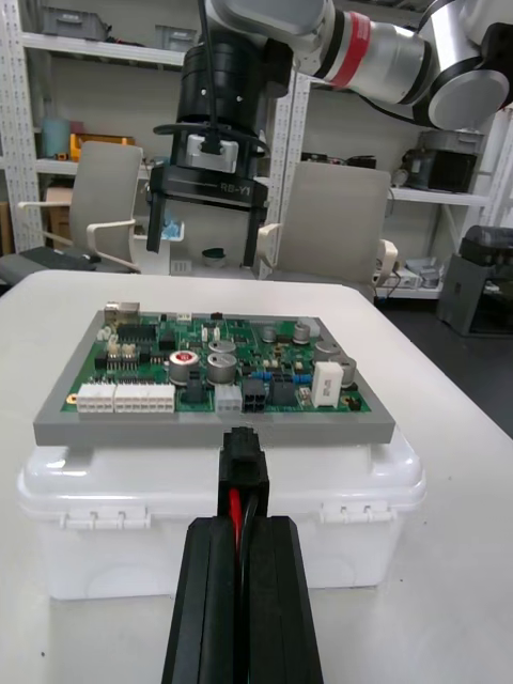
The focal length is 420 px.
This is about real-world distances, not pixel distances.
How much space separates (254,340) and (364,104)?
10.463 feet

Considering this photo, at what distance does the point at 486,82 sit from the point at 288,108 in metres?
2.307

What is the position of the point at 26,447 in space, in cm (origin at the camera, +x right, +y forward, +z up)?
(-22.0, 40.5, -10.4)

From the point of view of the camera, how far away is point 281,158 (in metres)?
2.565

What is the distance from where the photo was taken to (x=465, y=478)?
423mm

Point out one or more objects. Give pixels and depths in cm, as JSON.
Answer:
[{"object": "plug", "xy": [245, 471], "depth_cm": 11.9}, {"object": "board", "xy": [213, 368], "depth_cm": 25.3}]

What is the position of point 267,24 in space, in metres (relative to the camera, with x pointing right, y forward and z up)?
(0.013, 0.358, 0.273)

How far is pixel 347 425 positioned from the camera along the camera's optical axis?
23.5 cm

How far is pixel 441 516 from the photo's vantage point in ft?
1.218

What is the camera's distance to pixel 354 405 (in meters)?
0.247

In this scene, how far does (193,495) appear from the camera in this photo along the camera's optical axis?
9.56 inches

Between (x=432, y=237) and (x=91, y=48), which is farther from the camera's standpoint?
(x=432, y=237)

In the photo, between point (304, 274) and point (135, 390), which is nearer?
point (135, 390)

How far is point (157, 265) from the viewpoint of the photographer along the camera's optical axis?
2.434 m

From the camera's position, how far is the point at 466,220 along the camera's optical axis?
300.9 cm

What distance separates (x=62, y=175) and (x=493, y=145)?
2.789 meters

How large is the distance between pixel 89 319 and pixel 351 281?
4.930 ft

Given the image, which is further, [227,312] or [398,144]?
[398,144]
